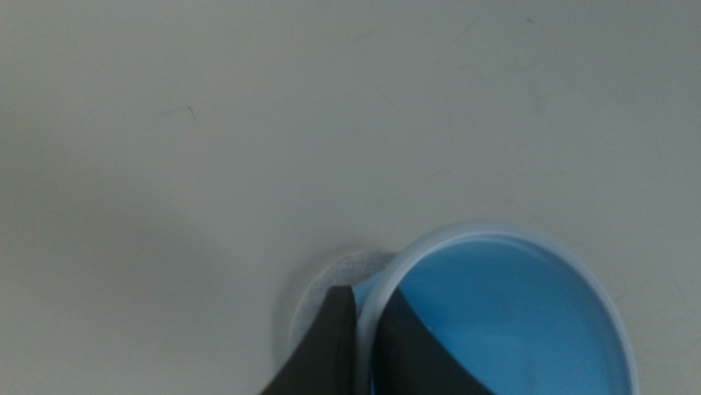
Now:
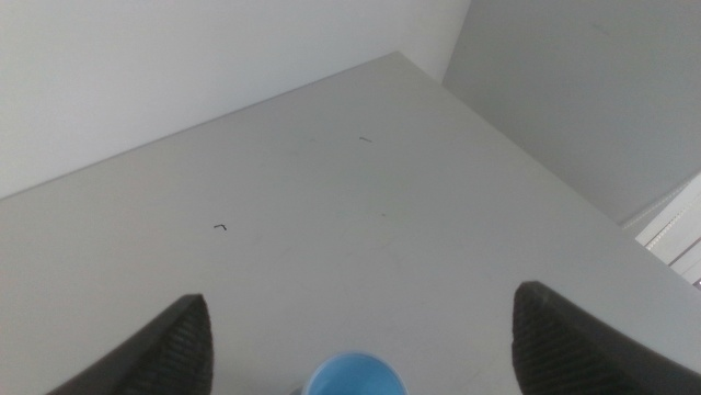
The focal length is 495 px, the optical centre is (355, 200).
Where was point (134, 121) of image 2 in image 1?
out of view
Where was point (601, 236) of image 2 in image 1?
out of view
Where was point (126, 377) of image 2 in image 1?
on the gripper
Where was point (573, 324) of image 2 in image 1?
on the gripper
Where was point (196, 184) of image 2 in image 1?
out of view
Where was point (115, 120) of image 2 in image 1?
out of view
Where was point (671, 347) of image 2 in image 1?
out of view
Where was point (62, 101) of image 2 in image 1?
out of view
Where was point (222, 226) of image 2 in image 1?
out of view
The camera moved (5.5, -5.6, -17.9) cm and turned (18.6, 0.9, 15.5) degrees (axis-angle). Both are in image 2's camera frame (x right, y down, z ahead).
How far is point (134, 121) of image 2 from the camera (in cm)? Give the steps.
In image 1: out of view, so can't triangulate
Depth: about 51.5 cm
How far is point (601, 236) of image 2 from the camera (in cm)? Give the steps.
In image 1: out of view, so can't triangulate
Depth: about 57.8 cm
